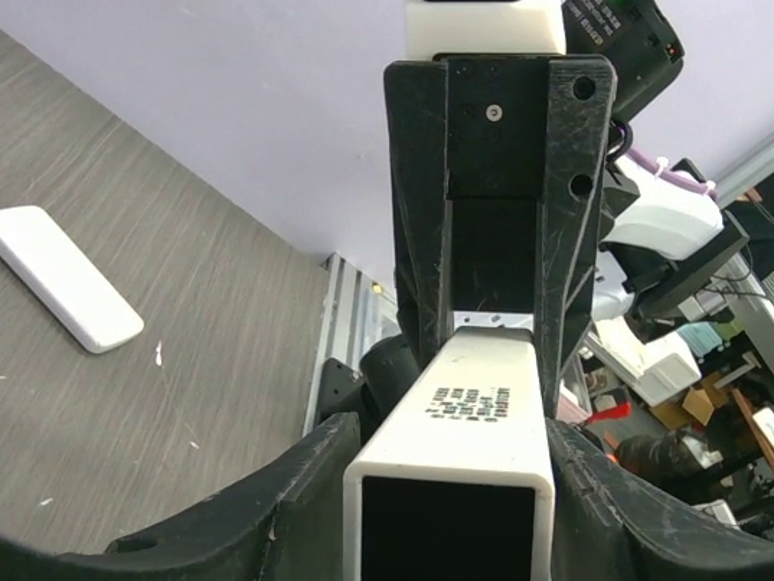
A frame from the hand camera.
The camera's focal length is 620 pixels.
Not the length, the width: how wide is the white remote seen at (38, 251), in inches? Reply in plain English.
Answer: The white remote seen at (38, 251) is roughly 2.0 in across.
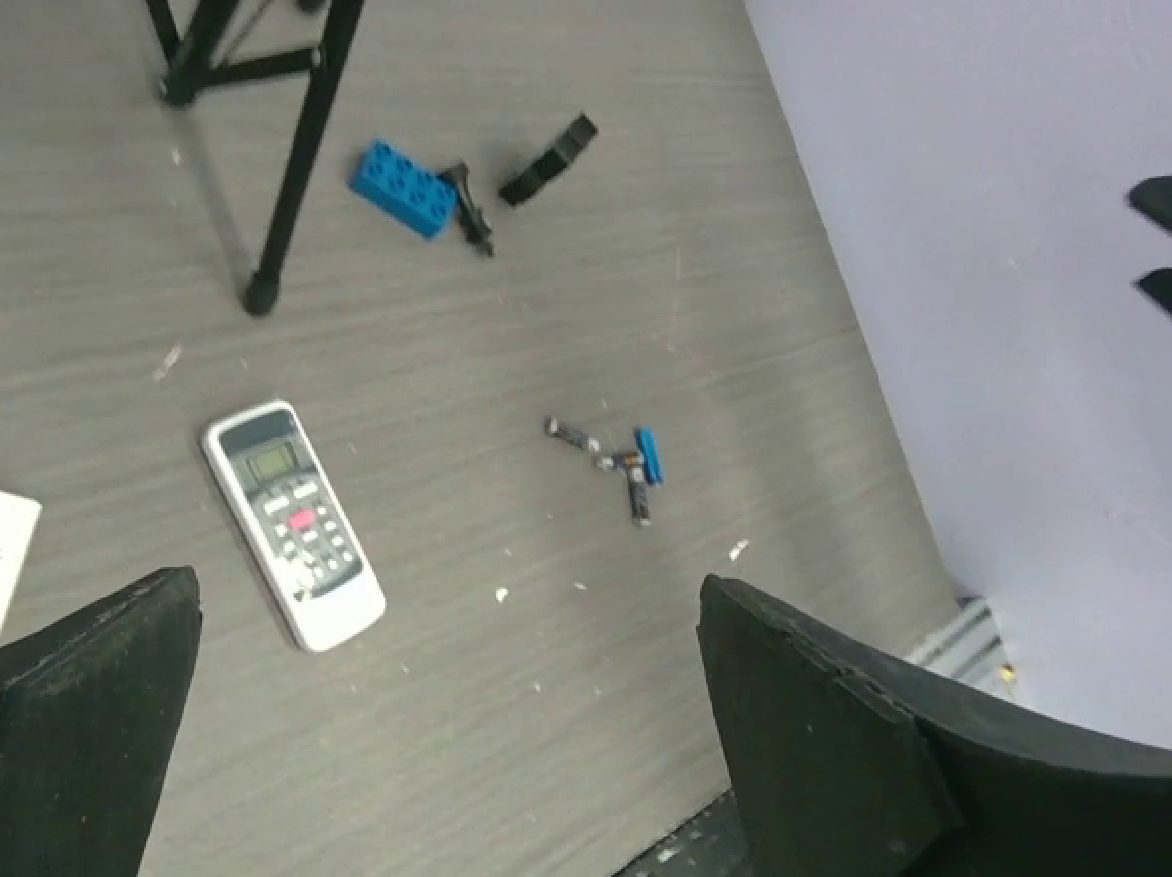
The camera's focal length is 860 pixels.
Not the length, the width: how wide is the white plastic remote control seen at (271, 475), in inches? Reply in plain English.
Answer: The white plastic remote control seen at (271, 475) is roughly 2.1 in across.
